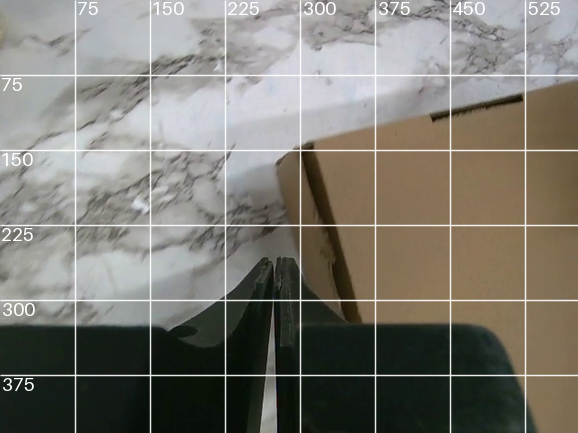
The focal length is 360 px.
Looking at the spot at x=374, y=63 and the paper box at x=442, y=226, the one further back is the spot at x=374, y=63.
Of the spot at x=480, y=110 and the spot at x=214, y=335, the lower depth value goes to the spot at x=214, y=335.
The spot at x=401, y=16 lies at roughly 233 millimetres from the camera.
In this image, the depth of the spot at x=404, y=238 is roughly 163 millimetres.
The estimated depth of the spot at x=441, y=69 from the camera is 242 millimetres.
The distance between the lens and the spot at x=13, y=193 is 163 millimetres.
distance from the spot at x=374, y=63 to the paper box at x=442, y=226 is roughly 120 millimetres
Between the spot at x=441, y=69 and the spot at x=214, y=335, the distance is 244 millimetres.
